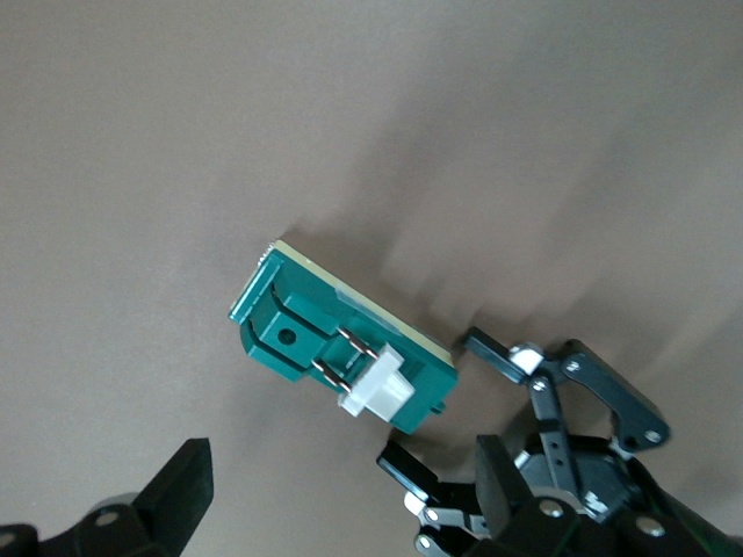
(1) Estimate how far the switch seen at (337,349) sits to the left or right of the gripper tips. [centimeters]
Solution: 0.7 cm left
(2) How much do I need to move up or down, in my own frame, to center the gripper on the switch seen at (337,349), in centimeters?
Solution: 1.8 cm up
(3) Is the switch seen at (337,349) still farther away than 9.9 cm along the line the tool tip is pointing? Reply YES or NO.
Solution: NO
